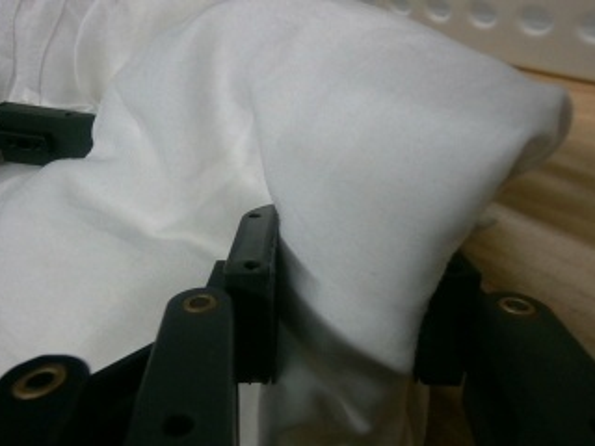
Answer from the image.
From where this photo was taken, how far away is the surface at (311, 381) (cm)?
7.9
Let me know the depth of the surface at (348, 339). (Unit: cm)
7.8
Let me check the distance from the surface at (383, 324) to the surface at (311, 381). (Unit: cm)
1.8
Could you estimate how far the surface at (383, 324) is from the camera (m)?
0.076
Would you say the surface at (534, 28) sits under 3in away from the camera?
No.
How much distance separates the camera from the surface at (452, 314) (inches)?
3.0
